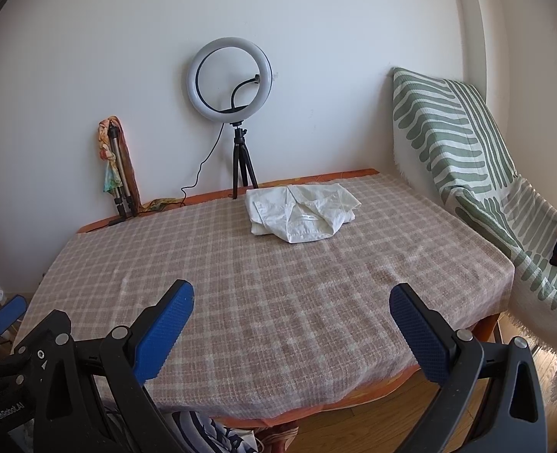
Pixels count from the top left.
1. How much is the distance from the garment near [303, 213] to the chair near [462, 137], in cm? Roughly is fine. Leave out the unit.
67
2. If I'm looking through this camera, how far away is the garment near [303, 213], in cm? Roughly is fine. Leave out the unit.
54
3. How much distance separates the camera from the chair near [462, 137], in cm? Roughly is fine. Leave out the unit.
61
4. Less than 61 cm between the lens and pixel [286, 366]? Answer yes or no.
yes
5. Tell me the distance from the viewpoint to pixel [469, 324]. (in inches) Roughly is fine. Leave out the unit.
12
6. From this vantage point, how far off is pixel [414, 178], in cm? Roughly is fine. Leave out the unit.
69
